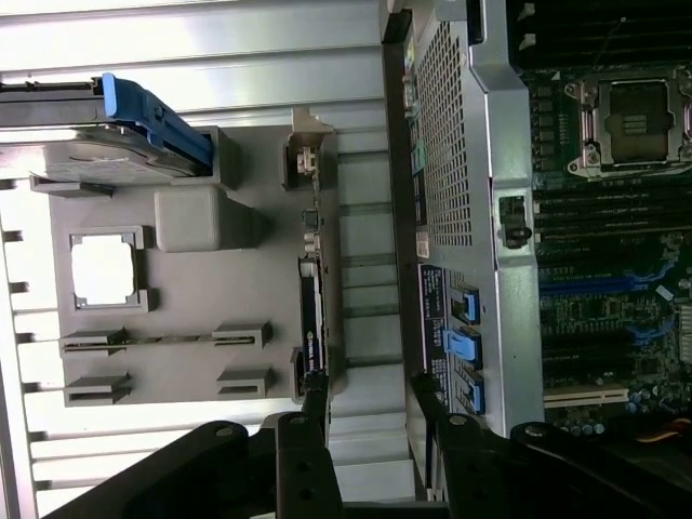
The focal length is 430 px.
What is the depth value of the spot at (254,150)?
320mm
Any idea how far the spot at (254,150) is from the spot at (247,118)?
27mm
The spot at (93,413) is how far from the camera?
337mm
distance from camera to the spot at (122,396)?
319mm
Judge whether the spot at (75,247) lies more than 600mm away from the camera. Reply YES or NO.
NO
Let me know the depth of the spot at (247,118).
324mm
